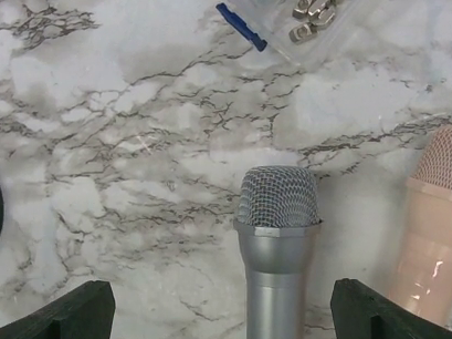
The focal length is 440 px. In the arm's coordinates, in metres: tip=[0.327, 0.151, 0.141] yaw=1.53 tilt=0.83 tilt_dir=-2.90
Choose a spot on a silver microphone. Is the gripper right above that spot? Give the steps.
Silver microphone: at (276, 224)
Going straight down, the gripper lands at: (274, 257)
Error right in the image ≈ 0.002 m
Error up in the image ≈ 0.017 m
Image right, in the arm's axes = (cos(yaw), sin(yaw)) = (cos(1.53), sin(1.53)) = (0.041, 0.999)
Image up, in the arm's axes = (-sin(yaw), cos(yaw)) = (-0.999, 0.041)
Move = error right * image right + error up * image up = 0.002 * (0.041, 0.999) + 0.017 * (-0.999, 0.041) = (-0.017, 0.003) m
Target = tip + move = (0.327, 0.151) + (-0.017, 0.003) = (0.310, 0.154) m
Length of the move = sqrt((-0.017)^2 + 0.003^2) = 0.017 m
Lined up (within 0.02 m)? 0.017 < 0.02, so yes
